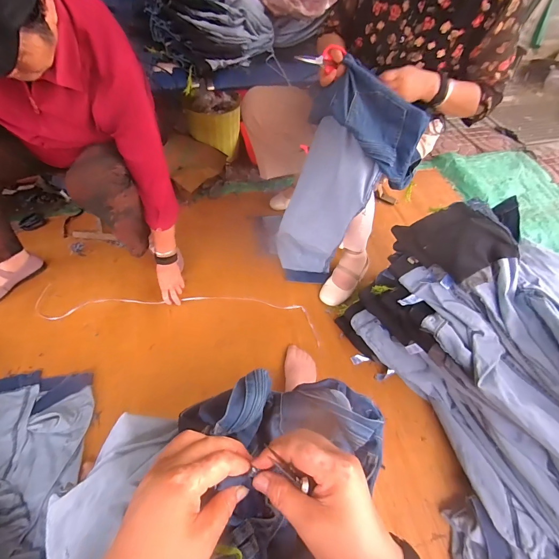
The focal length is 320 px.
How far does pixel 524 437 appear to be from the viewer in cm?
66.9

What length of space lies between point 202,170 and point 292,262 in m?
0.611

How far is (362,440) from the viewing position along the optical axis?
387mm

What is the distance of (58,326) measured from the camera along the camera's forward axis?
100.1cm

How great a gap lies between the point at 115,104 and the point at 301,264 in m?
0.705

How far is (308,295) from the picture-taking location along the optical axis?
111.6cm

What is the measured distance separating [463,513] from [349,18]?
49.80 inches

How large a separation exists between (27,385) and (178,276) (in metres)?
0.497

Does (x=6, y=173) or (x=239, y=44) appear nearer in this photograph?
(x=6, y=173)

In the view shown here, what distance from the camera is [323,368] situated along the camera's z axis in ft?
3.241

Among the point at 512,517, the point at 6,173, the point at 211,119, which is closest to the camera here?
the point at 512,517

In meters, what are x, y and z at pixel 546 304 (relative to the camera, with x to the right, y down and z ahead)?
(0.554, 0.053, 0.665)

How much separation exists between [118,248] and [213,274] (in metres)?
0.365

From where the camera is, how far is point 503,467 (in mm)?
721

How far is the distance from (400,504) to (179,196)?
4.144 feet

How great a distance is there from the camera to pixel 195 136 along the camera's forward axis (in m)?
1.370

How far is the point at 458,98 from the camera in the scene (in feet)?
2.805

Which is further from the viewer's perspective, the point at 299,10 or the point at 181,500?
the point at 299,10

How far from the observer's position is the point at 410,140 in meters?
0.782

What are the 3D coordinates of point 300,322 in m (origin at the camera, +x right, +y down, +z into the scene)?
(0.069, 0.141, 1.049)

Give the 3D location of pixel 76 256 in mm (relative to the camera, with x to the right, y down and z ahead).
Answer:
(-727, -83, 1146)

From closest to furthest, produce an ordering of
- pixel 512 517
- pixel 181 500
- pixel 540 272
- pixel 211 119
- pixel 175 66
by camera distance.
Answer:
1. pixel 181 500
2. pixel 512 517
3. pixel 540 272
4. pixel 175 66
5. pixel 211 119

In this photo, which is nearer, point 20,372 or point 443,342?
point 443,342
